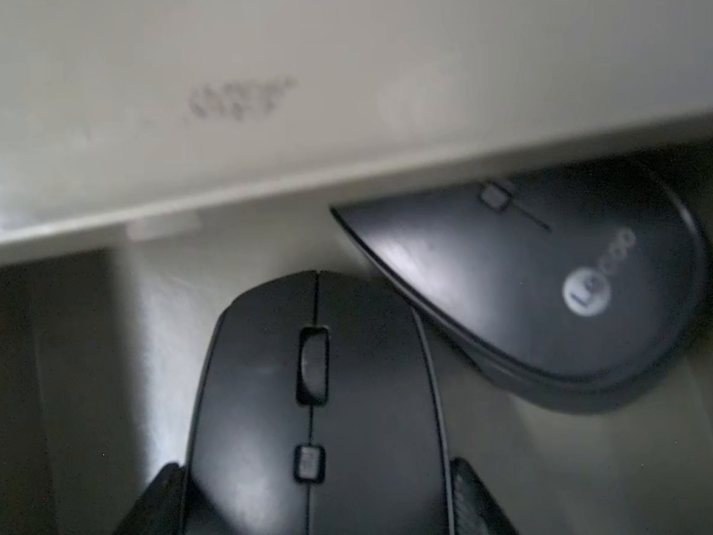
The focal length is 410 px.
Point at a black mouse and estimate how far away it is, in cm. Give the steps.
Position in the image: (316, 518)
Opposite edges: (187, 454), (446, 454)
Size in pixels = 446 − 187 = 259 px
True size ≈ 5.2 cm
Depth = focal length × true size ÷ size in pixels = 410 × 5.2 ÷ 259 = 8.2 cm
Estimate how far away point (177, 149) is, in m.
0.072
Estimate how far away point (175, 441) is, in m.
0.123
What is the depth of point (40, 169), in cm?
7.1
